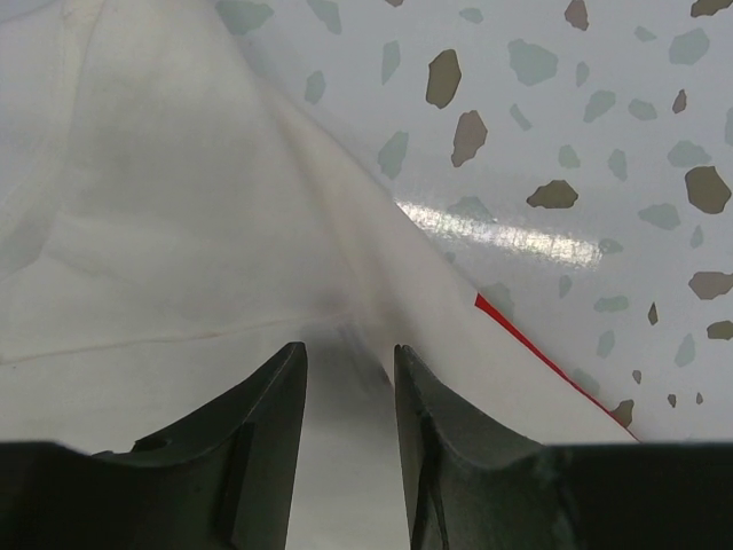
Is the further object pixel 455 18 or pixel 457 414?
pixel 455 18

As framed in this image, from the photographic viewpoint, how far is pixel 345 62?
160 millimetres

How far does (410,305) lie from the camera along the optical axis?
0.538 feet

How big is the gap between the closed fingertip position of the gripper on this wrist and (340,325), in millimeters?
26

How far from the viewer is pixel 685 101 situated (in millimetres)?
168

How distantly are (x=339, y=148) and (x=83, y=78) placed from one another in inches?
3.69

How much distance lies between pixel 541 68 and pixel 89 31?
0.531 ft

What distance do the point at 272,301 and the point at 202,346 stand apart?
33 millimetres

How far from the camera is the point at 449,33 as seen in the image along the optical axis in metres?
0.16

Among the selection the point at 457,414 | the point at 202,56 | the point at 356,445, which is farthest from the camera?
the point at 356,445

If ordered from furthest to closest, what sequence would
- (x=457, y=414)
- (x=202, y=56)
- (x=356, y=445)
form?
(x=356, y=445), (x=202, y=56), (x=457, y=414)

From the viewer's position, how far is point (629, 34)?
0.16 meters

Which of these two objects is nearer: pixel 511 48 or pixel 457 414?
pixel 457 414

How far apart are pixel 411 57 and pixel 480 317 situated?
0.322ft

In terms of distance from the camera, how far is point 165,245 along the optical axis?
16.7cm

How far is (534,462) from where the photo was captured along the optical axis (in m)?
0.03

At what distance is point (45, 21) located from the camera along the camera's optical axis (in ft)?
0.50

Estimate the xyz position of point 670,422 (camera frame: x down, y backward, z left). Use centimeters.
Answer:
(6.1, -18.8, -12.6)

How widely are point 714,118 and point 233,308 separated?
19.9 cm

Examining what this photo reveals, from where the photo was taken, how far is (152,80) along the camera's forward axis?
0.16 m

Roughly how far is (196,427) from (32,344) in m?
0.14

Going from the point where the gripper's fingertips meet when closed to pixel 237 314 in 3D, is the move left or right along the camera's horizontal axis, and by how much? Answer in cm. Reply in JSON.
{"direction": "left", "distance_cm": 4.4}

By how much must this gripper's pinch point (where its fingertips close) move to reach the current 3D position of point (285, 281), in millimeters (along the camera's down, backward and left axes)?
(-23, -23, 25)

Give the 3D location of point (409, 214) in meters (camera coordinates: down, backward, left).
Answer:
(-0.024, -0.169, -0.013)

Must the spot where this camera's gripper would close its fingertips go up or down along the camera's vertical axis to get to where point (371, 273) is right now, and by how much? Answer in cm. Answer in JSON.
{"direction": "up", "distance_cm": 2.6}

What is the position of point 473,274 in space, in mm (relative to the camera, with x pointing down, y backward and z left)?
(-2, -174, -39)
